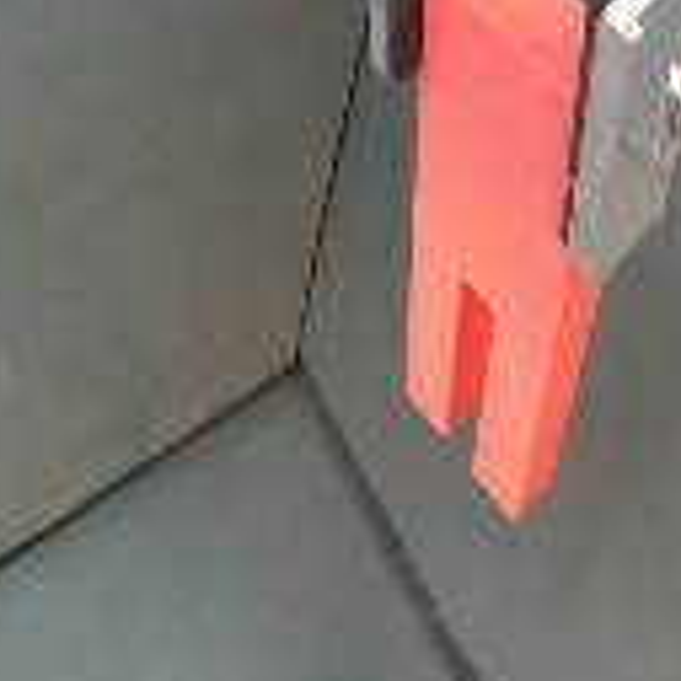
Checking point [619, 281] against point [410, 158], the farther from the camera turns out to be point [410, 158].
The distance from point [410, 158] to point [410, 383] is 14 centimetres.
As the crow flies, point [206, 485] to point [619, 281] is 17 centimetres.
The camera's distance to point [410, 383] comes out to 22 centimetres.
Point [93, 126] and point [351, 179] are 10 centimetres apart.
Of point [93, 126] and point [630, 656], the one in front from the camera's view is point [630, 656].
